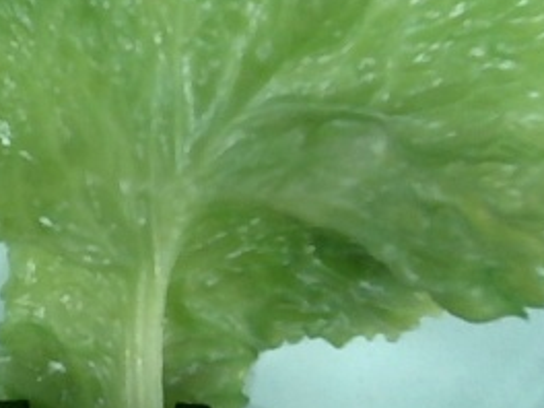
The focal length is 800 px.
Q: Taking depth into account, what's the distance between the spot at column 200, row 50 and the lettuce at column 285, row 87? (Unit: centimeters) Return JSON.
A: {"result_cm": 1.5}
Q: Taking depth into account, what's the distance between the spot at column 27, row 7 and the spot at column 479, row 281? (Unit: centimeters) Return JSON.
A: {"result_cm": 8.8}
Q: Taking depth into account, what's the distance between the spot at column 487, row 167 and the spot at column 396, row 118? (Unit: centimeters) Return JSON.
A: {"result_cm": 1.6}
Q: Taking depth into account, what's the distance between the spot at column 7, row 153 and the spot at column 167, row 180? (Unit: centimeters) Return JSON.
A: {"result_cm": 2.9}
